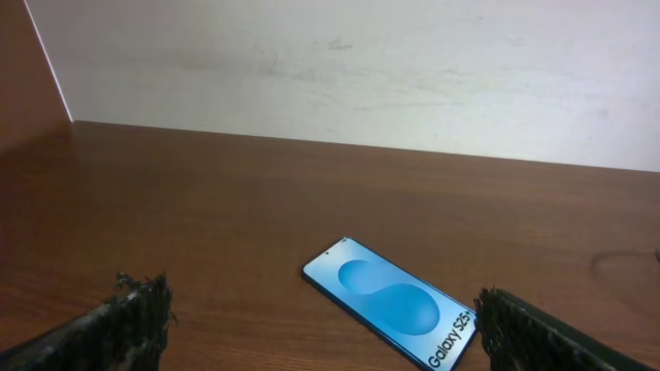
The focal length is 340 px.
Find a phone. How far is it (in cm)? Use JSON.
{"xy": [406, 310], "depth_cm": 29.8}
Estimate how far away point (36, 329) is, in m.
0.270
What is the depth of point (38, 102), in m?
0.593
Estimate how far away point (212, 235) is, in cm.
38.5
